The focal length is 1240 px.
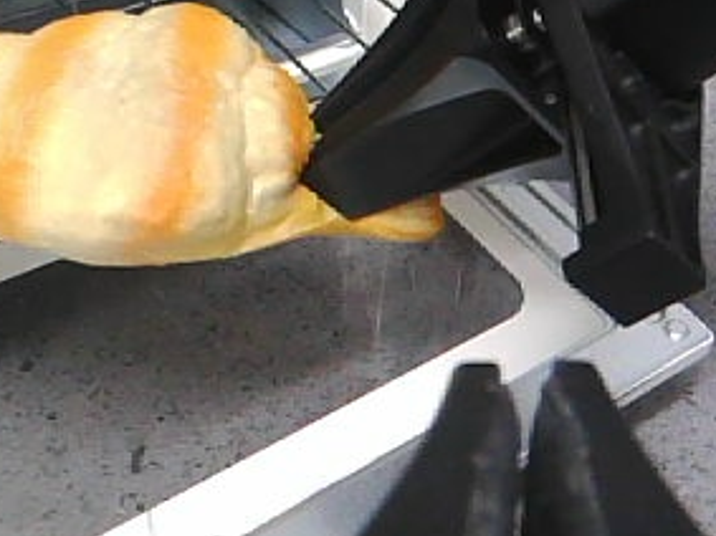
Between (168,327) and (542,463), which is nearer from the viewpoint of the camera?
(542,463)

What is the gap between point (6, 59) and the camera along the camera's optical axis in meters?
0.276

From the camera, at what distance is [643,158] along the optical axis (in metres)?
0.217

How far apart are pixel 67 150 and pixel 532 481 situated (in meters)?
0.191

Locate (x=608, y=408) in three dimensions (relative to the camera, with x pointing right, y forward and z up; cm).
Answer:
(2.0, 10.2, -1.1)

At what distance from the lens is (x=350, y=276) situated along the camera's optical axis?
41.4cm

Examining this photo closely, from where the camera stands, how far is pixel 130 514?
351 millimetres

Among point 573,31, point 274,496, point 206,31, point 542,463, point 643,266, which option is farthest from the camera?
point 274,496

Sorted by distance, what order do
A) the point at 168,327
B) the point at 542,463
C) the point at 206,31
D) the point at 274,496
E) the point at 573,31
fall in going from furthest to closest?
the point at 168,327 → the point at 274,496 → the point at 206,31 → the point at 573,31 → the point at 542,463

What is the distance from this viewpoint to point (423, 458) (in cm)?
9.4

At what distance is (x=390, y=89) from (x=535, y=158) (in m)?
0.037

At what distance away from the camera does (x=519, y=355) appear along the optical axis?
13.53 inches

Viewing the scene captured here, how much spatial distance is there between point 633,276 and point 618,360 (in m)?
0.134

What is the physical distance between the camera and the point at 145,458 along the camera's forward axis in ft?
1.196

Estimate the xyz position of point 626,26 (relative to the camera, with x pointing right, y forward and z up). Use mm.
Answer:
(51, 233, 46)

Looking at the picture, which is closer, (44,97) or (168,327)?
(44,97)

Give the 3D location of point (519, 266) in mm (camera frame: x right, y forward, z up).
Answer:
(47, 368, 0)

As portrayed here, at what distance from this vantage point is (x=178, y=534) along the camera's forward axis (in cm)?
30.6

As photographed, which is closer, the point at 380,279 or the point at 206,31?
the point at 206,31

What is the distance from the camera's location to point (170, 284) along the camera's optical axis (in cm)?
41.4

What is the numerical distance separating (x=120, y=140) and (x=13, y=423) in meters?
0.133

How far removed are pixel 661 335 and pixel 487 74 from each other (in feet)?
0.414

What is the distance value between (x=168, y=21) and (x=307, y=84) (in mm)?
138
